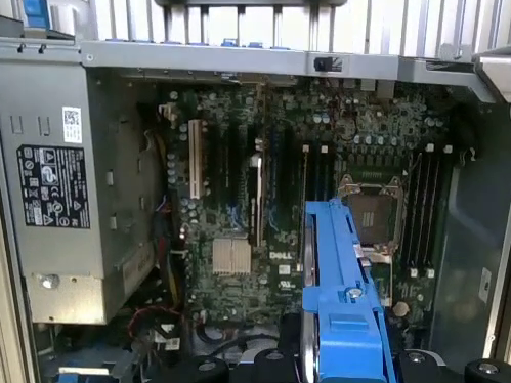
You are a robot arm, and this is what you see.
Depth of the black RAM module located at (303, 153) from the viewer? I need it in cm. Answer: 45.7 centimeters
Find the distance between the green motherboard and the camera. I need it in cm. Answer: 46.2 centimeters
